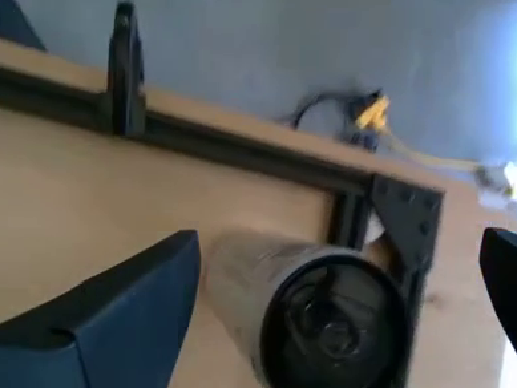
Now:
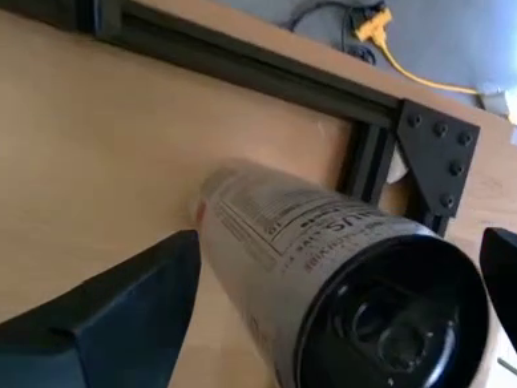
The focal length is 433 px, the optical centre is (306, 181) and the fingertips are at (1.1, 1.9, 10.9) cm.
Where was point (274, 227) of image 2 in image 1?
[258, 264]
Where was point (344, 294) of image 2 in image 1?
[298, 297]
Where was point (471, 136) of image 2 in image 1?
[436, 200]
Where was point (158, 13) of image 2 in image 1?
[175, 119]
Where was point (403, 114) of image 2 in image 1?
[375, 185]
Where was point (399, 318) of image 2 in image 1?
[337, 316]
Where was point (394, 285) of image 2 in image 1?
[335, 292]
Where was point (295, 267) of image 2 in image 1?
[262, 282]
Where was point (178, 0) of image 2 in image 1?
[190, 107]
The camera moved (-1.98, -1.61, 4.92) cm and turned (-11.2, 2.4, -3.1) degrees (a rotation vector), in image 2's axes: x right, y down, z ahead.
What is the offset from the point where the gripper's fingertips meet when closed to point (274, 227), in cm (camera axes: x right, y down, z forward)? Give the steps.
Match in image 1: (258, 264)
Lens distortion: small
Without the rotation = (258, 264) rotated by (11.2, -2.4, 3.1) degrees = (238, 175)
Disparity in y = 175 - 227 = -52 px
Pixels from centre = 175 - 181 = -6 px
Depth = (focal length * move down - pixels from centre * move ahead) / disparity = (433 * (-1.61) - (-6) * 4.92) / (-52) = (-697.13 - (-29.52)) / (-52) = -667.61 / (-52) = 12.8 cm
Right of the camera = (x - centre x) * depth / focal length = (274 - 306) * 12.8 / 433 = -0.9 cm
Down from the camera = (y - centre y) * depth / focal length = (227 - 181) * 12.8 / 433 = 1.4 cm
Offset = (right, down, depth) - fingertips = (-0.9, 1.4, 12.8) - (1.1, 1.9, 10.9) = (-2.0, -0.5, 1.9) cm
Between the fingers? no
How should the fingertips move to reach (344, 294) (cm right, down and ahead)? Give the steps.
Match in image 1: (298, 297)
Lens distortion: small
Without the rotation = (298, 297) rotated by (11.2, -2.4, 3.1) degrees = (276, 209)
Disparity in y = 209 - 294 = -85 px
Pixels from centre = 209 - 181 = 28 px
Depth = (focal length * move down - pixels from centre * move ahead) / disparity = (433 * (-1.61) - 28 * 4.92) / (-85) = (-697.13 - 137.76) / (-85) = -834.89 / (-85) = 9.8 cm
Right of the camera = (x - centre x) * depth / focal length = (344 - 306) * 9.8 / 433 = 0.9 cm
Down from the camera = (y - centre y) * depth / focal length = (294 - 181) * 9.8 / 433 = 2.6 cm
Offset = (right, down, depth) - fingertips = (0.9, 2.6, 9.8) - (1.1, 1.9, 10.9) = (-0.2, 0.7, -1.1) cm
Between the fingers? yes
